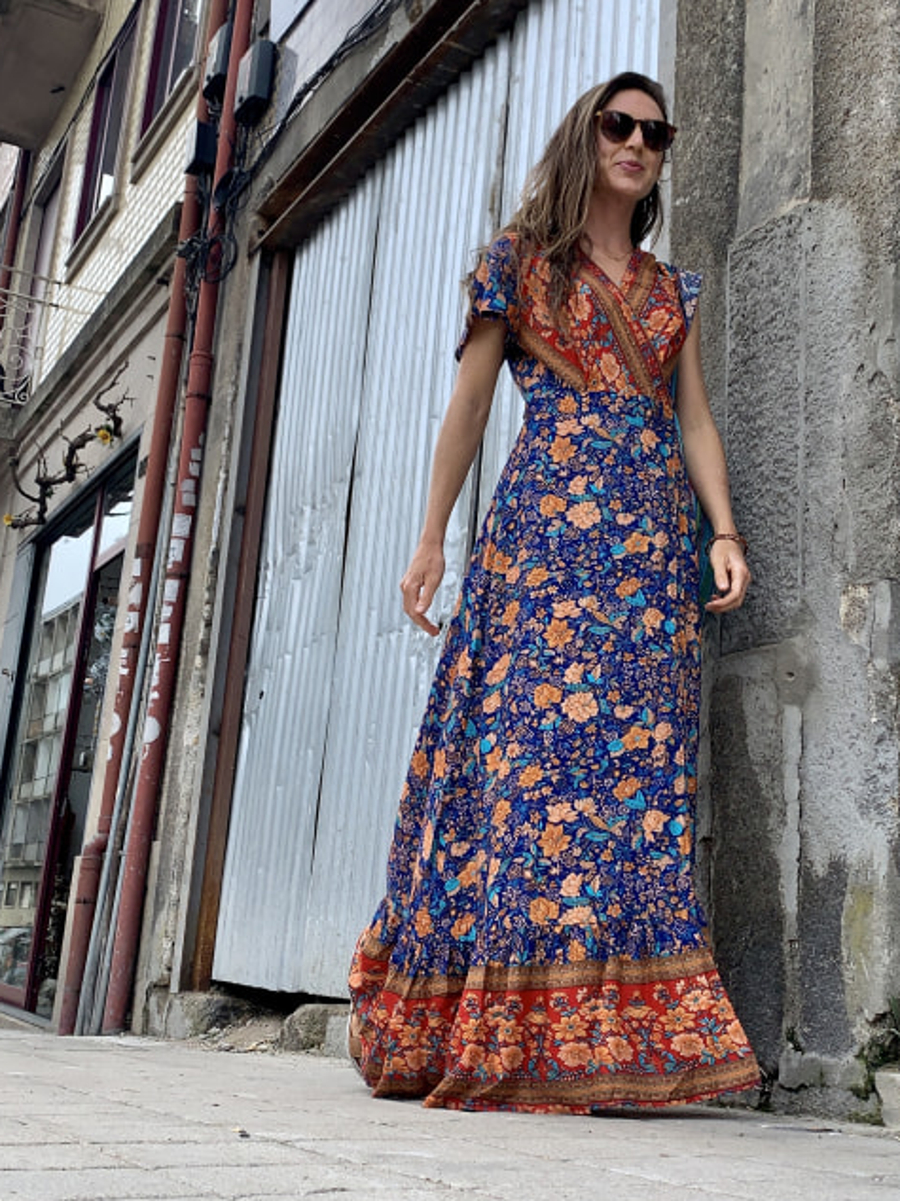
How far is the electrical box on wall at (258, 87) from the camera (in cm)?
675.0
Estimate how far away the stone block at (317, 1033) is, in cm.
454.3
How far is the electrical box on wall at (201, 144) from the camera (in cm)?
699.6
